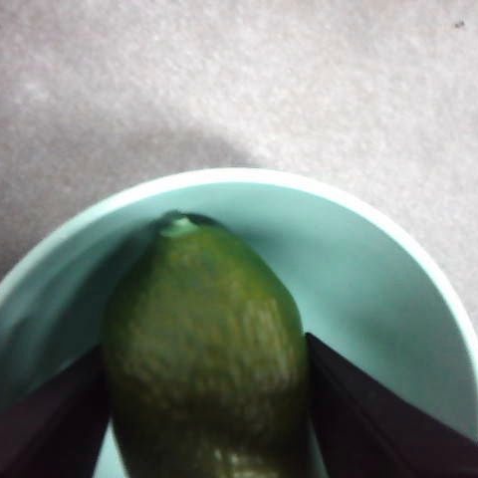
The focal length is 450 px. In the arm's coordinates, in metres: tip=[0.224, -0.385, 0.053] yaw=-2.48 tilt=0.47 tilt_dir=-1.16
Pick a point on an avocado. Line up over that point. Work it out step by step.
Avocado: pixel (205, 344)
Going straight down, the gripper lands at: (214, 348)
Error right in the picture ≈ -0.007 m
Error up in the picture ≈ 0.006 m
Picture right, in the arm's axes = (cos(yaw), sin(yaw)) = (cos(-2.48), sin(-2.48)) = (-0.789, -0.614)
Picture up, in the arm's axes = (-sin(yaw), cos(yaw)) = (0.614, -0.789)
Move = error right × picture right + error up × picture up = -0.007 × (-0.789, -0.614) + 0.006 × (0.614, -0.789) = (0.009, 0.000) m
New position = tip + move = (0.224, -0.385) + (0.009, 0.000) = (0.233, -0.385) m
Distance to move = √(0.009² + 0.000²) = 0.009 m
Lined up before moving (within 0.02 m)? 0.009 < 0.02, so yes
